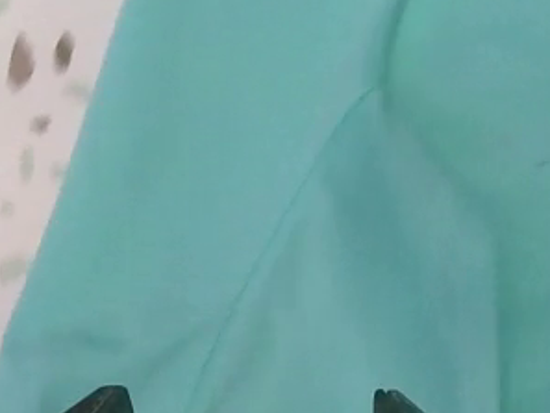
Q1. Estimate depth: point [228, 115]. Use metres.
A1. About 0.297 m from the camera.

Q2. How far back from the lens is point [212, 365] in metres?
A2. I'd estimate 0.298 m.

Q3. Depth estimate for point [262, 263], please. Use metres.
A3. Its depth is about 0.294 m.

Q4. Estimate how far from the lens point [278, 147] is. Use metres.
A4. Around 0.292 m.

